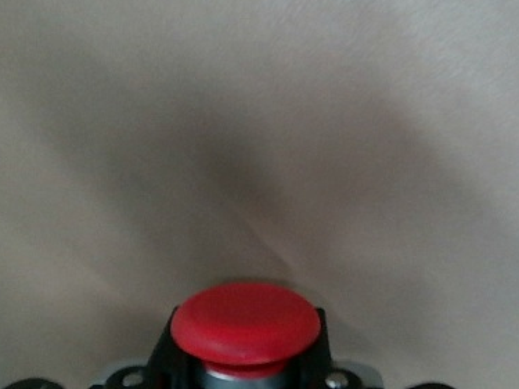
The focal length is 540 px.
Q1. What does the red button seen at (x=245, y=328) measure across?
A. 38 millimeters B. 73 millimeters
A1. A

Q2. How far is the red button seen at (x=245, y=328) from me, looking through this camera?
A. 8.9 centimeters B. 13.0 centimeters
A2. B

